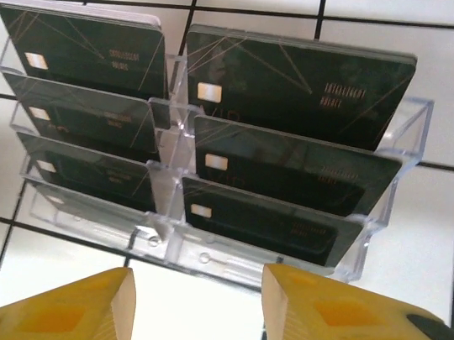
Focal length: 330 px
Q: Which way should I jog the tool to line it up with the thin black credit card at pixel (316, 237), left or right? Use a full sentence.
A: Aligning the TCP with the thin black credit card at pixel (316, 237) requires a shift to the right.
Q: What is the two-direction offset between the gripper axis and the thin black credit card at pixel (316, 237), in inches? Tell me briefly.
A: You'd move 2.3 in to the right and 1.3 in down.
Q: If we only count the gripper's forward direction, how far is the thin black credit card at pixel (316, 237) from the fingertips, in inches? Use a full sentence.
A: Along the tool axis, the thin black credit card at pixel (316, 237) sits beyond the tool tip by 2.3 in.
